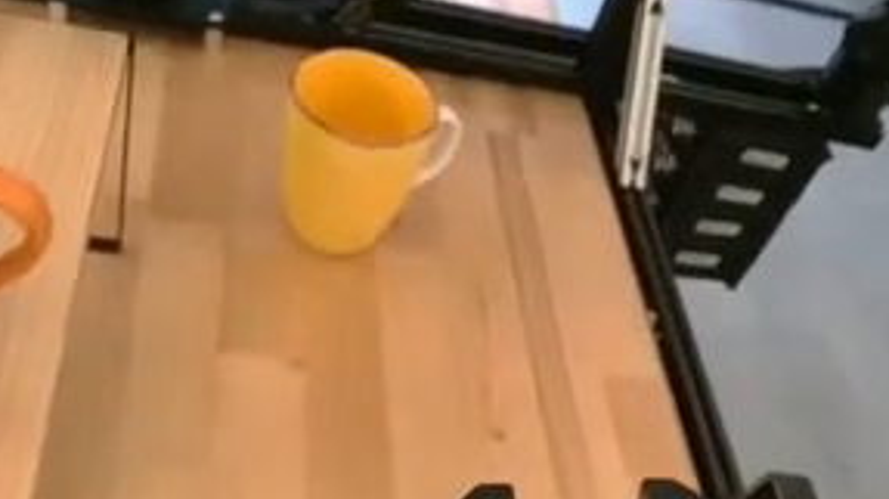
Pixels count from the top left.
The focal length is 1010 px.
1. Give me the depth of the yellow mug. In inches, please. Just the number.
25.0
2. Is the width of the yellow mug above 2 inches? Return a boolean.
true
